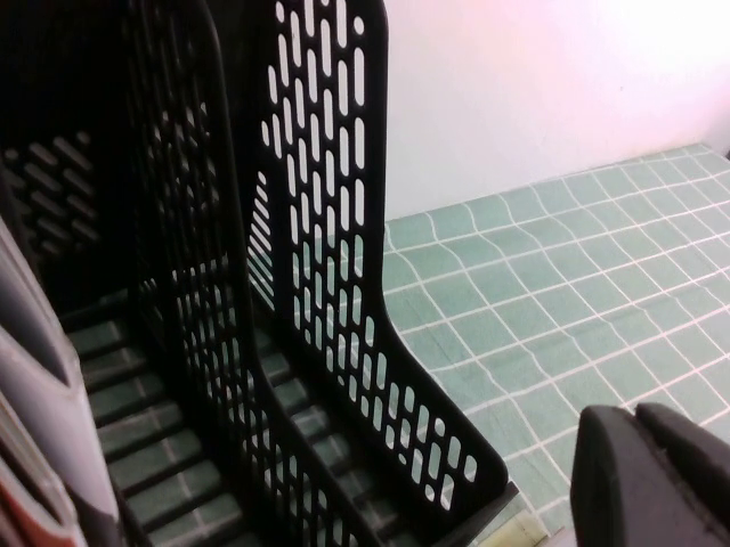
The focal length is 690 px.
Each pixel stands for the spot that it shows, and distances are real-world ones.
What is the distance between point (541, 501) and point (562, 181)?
0.44m

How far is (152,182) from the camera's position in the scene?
38.9 cm

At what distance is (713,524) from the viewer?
0.260ft

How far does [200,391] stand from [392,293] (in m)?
0.20

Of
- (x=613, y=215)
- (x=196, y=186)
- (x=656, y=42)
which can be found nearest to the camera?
(x=196, y=186)

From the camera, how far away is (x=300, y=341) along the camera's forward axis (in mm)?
490

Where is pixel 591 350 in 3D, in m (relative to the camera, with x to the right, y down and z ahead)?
(0.196, 0.062, 0.609)

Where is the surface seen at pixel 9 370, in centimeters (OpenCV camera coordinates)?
(-5.4, 1.4, 10.6)

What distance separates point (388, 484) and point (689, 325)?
38.8cm

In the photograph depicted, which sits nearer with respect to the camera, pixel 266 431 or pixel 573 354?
pixel 266 431

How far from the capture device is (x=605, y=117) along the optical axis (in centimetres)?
73.9

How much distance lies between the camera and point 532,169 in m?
0.73

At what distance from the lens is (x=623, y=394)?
580 millimetres

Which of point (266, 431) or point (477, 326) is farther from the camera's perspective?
point (477, 326)

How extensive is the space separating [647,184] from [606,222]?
5.31 inches

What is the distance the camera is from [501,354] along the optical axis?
1.884 ft

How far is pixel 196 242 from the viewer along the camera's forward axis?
37.0 cm
